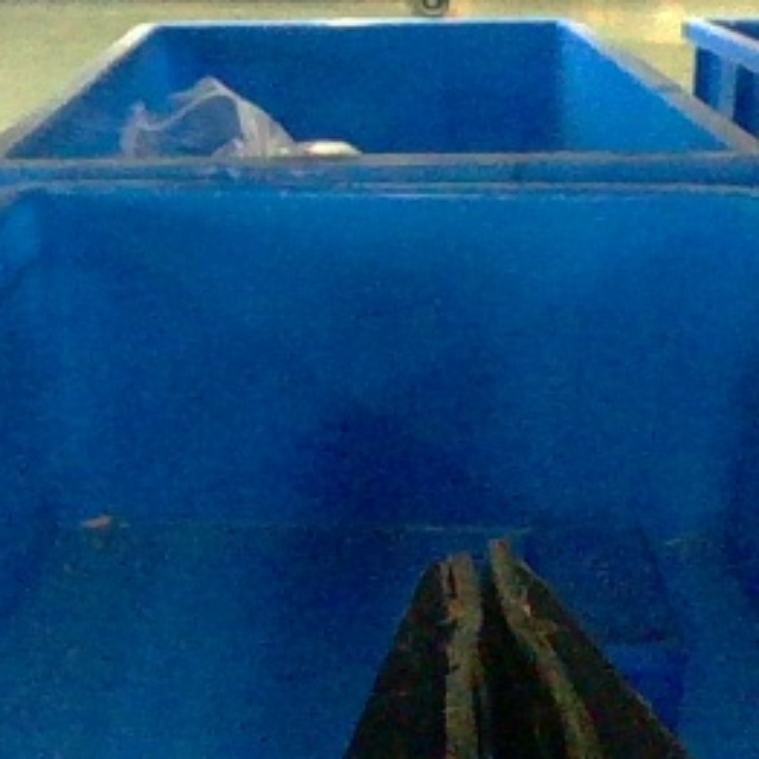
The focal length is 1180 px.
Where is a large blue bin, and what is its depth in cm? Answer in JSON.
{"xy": [563, 82], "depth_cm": 88.6}
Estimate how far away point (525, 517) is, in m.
0.508
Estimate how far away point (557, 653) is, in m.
0.087
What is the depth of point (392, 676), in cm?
8.7
